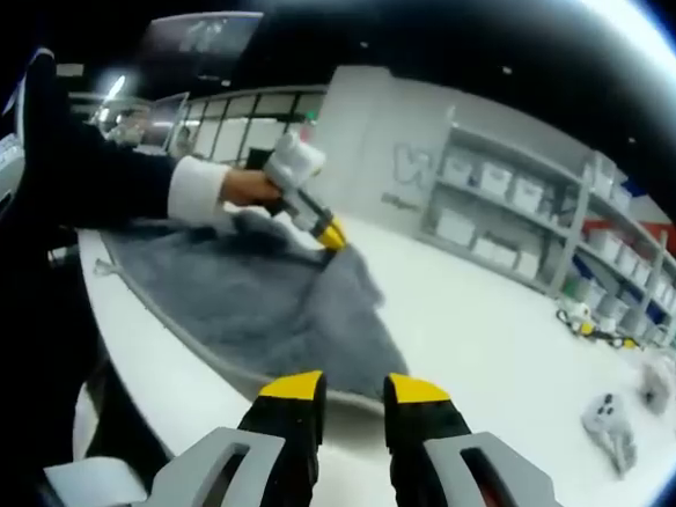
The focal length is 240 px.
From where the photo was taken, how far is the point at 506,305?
0.528 metres

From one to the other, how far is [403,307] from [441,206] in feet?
8.308

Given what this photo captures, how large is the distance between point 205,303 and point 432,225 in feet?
8.533

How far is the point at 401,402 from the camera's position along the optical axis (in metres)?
0.076

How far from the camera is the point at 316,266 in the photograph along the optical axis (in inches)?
14.83

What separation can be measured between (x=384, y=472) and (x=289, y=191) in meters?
0.348

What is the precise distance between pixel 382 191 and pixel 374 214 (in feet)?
0.979

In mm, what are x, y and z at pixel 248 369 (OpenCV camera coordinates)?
(-67, 85, 158)

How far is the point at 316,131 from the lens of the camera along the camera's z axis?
9.390 feet

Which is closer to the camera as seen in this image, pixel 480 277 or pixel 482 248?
pixel 480 277

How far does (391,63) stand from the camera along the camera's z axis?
7.748ft

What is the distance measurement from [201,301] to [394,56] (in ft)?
10.687

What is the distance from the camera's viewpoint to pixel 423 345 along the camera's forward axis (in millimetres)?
259

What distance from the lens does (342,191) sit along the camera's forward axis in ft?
9.590

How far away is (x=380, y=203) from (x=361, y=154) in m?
0.648

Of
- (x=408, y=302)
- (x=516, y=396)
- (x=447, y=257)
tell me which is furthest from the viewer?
(x=447, y=257)

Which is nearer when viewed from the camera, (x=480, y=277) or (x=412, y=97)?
(x=480, y=277)

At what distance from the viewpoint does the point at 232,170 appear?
35.3 centimetres

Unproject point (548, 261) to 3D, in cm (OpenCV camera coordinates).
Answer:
(237.9, 5.6, 204.0)

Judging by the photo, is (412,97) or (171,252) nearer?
(171,252)

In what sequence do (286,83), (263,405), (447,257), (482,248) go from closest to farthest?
(263,405) → (447,257) → (482,248) → (286,83)

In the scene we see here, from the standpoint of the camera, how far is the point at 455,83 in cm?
220.8

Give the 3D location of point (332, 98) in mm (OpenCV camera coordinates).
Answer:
(-87, -2002, 2729)
